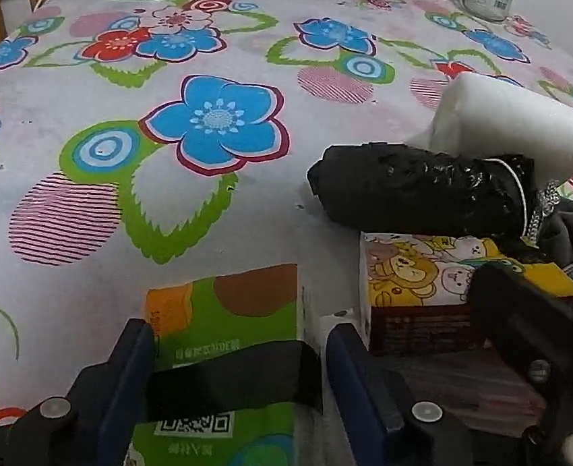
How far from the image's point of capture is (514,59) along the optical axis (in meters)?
0.388

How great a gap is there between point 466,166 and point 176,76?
0.655 ft

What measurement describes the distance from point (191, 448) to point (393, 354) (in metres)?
0.066

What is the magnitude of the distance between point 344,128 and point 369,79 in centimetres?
7.5

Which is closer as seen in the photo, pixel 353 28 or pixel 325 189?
pixel 325 189

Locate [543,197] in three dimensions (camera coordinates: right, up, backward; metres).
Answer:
(0.107, 0.014, -0.148)

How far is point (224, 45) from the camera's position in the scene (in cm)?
30.3

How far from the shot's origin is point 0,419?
10.9cm

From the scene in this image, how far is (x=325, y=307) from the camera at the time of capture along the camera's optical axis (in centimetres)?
16.0

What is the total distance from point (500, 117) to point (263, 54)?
0.209 metres

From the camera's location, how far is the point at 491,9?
0.462 metres

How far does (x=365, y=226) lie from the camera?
0.173 meters

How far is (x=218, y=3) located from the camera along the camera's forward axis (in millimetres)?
374

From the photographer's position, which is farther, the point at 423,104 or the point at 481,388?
the point at 423,104

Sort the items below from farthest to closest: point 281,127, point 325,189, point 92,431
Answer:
point 281,127 > point 325,189 > point 92,431

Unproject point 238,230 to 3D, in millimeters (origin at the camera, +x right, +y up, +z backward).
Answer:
(-21, 1, -180)

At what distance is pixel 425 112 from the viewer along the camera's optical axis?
267 mm

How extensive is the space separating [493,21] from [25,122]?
57.4 cm

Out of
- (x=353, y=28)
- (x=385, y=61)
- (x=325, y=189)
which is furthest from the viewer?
(x=353, y=28)

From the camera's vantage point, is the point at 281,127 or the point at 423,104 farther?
the point at 423,104

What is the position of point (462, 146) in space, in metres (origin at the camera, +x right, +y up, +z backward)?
(0.071, 0.034, -0.154)

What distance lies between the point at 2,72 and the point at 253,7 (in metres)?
0.248

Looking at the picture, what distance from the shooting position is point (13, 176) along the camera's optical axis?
7.29 inches
